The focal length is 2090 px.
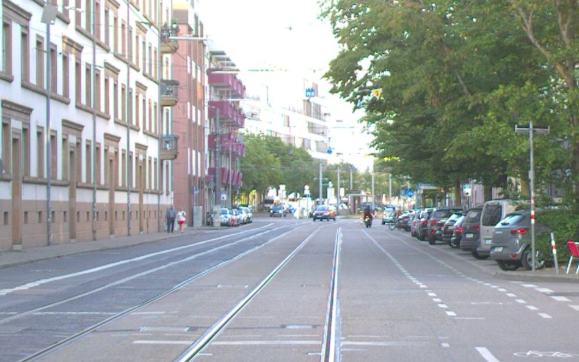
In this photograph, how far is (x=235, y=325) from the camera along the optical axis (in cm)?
2339

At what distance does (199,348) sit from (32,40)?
163ft

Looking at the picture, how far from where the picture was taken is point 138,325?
23431 millimetres

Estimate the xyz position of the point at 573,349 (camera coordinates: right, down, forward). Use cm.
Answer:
(280, 165, 2056)

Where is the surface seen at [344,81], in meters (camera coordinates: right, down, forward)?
(1.83, -3.29, 69.83)

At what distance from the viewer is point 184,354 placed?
19.0 m

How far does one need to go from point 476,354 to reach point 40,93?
50.9m

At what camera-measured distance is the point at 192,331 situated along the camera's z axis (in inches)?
874

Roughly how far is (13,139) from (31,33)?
4959 millimetres

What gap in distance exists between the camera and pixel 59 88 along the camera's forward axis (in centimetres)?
7363

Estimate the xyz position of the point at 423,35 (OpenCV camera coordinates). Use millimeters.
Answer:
(4446, -4782, 69294)

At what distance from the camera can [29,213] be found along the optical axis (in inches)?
2634

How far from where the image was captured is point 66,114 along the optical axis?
75.8 meters

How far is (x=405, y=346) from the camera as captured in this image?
66.6 feet

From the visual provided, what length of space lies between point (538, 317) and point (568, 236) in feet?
77.3

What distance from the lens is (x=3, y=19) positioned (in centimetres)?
6232
